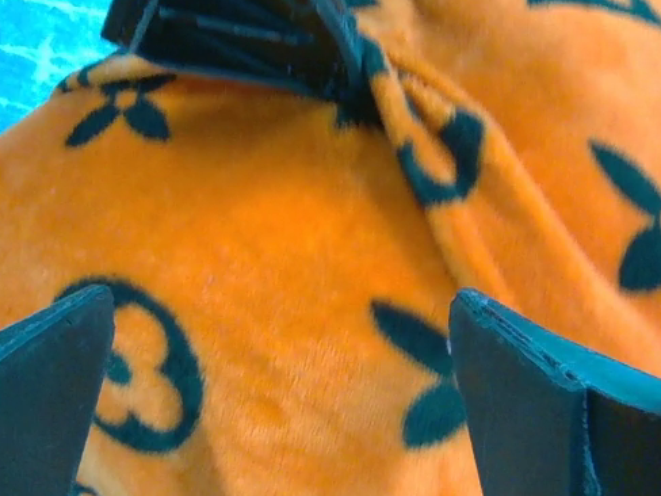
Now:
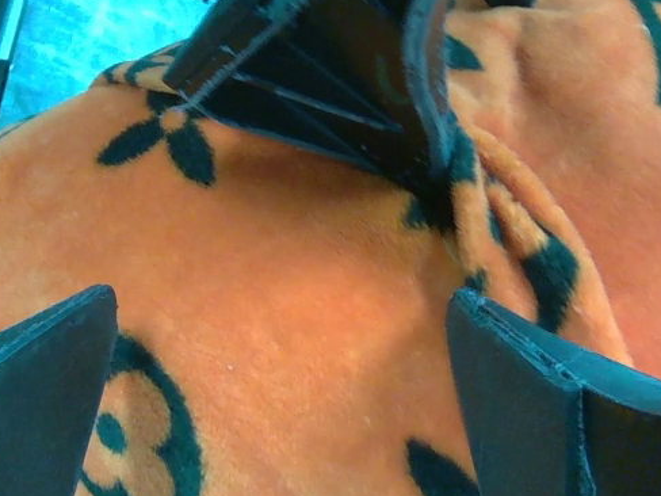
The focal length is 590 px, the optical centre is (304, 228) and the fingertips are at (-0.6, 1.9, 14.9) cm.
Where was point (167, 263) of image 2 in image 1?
[141, 209]
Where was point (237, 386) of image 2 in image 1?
[219, 293]
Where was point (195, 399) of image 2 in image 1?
[185, 313]
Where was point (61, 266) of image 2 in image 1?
[47, 236]
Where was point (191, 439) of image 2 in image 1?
[187, 350]
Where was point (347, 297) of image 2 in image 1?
[298, 198]
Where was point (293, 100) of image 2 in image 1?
[215, 31]
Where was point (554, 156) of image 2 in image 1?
[452, 58]
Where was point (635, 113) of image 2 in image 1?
[512, 14]
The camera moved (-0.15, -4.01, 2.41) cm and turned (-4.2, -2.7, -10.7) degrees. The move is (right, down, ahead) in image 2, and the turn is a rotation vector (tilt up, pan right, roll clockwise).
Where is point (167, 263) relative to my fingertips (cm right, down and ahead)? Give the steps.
In image 1: (141, 209)
Lens distortion: small
Corrected for the turn = (141, 209) rotated by (4.2, 2.7, 10.7) degrees = (180, 139)
Shift in y = 139 - 263 = -124 px
Pixels from centre = 139 - 228 = -89 px
Depth = (focal length × move down - pixels from centre × move ahead) / shift = (590 × (-4.01) - (-89) × 2.41) / (-124) = (-2365.9 - (-214.49)) / (-124) = -2151.41 / (-124) = 17.4 cm
Right of the camera = (x - centre x) × depth / focal length = (167 - 304) × 17.4 / 590 = -4.0 cm
Down from the camera = (y - centre y) × depth / focal length = (263 - 228) × 17.4 / 590 = 1.0 cm
From the fingertips = (right, down, depth) - fingertips = (-4.0, 1.0, 17.4) - (-0.6, 1.9, 14.9) = (-3.4, -0.9, 2.5) cm
If I closed now, would that point be between the fingertips? no
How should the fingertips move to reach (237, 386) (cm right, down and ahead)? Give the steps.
In image 1: (219, 293)
Lens distortion: small
Corrected for the turn = (219, 293) rotated by (4.2, 2.7, 10.7) degrees = (241, 235)
Shift in y = 235 - 386 = -151 px
Pixels from centre = 235 - 228 = 7 px
Depth = (focal length × move down - pixels from centre × move ahead) / shift = (590 × (-4.01) - 7 × 2.41) / (-151) = (-2365.9 - 16.87) / (-151) = -2382.77 / (-151) = 15.8 cm
Right of the camera = (x - centre x) × depth / focal length = (237 - 304) × 15.8 / 590 = -1.8 cm
Down from the camera = (y - centre y) × depth / focal length = (386 - 228) × 15.8 / 590 = 4.2 cm
From the fingertips = (right, down, depth) - fingertips = (-1.8, 4.2, 15.8) - (-0.6, 1.9, 14.9) = (-1.2, 2.3, 0.9) cm
If I closed now, would that point be between the fingertips? no
